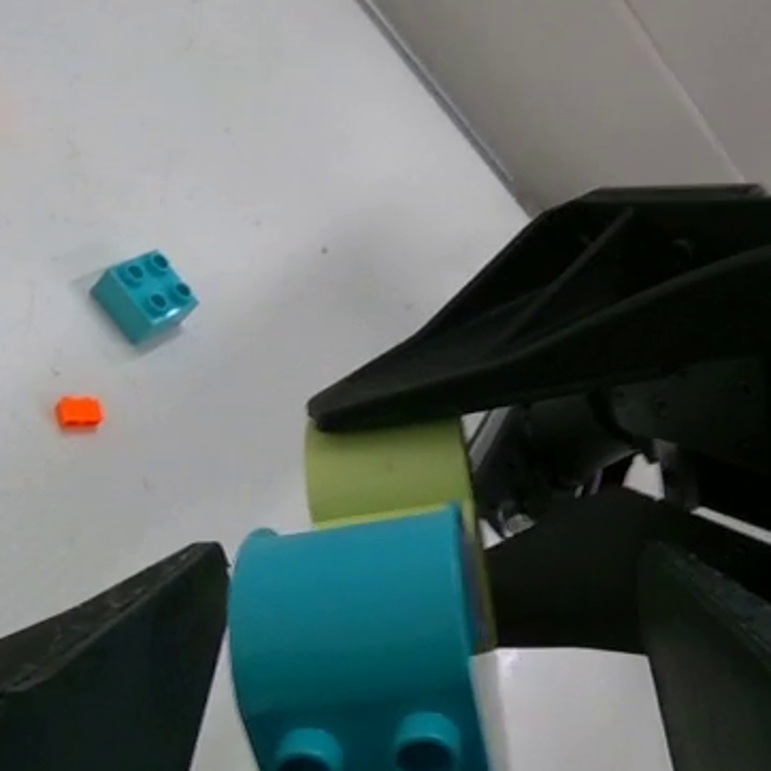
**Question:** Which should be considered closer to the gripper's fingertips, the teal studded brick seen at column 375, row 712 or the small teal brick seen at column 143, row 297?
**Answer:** the teal studded brick

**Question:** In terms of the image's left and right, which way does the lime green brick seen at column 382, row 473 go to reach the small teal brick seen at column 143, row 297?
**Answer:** left

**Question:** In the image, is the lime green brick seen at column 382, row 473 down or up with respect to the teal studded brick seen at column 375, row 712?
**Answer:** up

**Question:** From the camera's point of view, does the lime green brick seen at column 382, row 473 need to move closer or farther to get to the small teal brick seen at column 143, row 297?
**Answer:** farther

